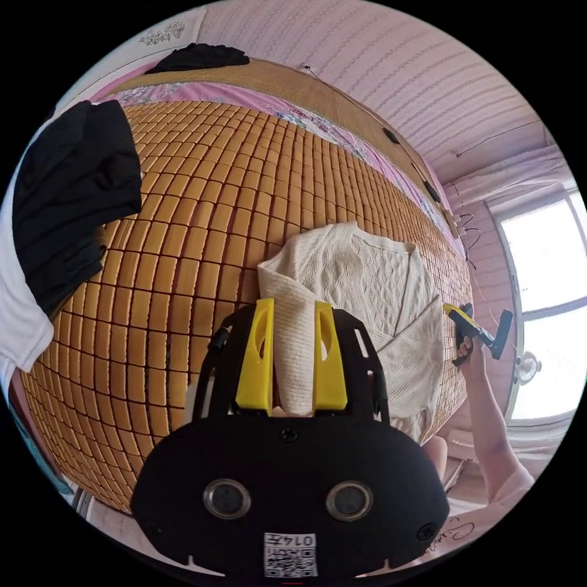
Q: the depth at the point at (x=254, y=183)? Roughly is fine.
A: approximately 21 centimetres
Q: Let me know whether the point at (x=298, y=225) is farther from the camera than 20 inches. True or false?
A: false
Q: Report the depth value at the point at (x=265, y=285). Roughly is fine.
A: approximately 18 centimetres
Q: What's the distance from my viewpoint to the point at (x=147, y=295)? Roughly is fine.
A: approximately 14 centimetres
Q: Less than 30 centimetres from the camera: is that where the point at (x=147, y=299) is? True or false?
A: true
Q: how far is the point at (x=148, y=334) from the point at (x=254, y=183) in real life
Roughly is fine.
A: approximately 24 centimetres
